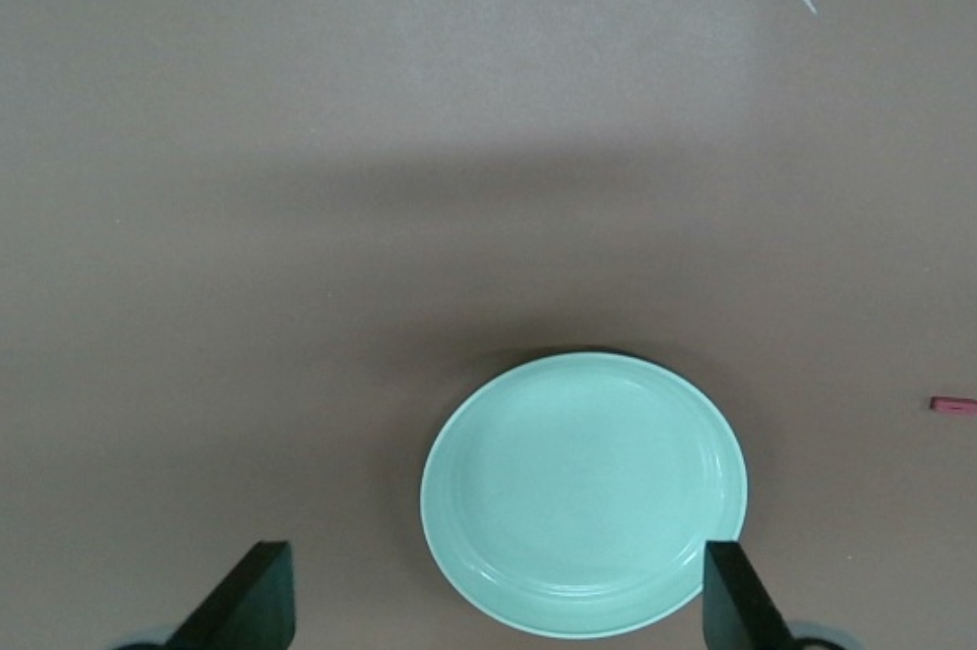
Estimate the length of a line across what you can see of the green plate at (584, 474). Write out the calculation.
Physical size ≈ 19.1 cm
Edge pixels: (495, 617), (667, 371)
Apparent size = √((667 - 495)² + (617 - 371)²) = 300 px
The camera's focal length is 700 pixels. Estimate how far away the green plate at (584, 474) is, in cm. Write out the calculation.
Depth = focal length × physical size / apparent size = 700 × 19.1 / 300 = 44.6 cm
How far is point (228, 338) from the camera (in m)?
0.407
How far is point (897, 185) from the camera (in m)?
0.398
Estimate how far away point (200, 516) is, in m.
0.438
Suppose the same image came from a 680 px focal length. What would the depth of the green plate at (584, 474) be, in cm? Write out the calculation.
Depth = focal length × physical size / apparent size = 680 × 19.1 / 300 = 43.3 cm
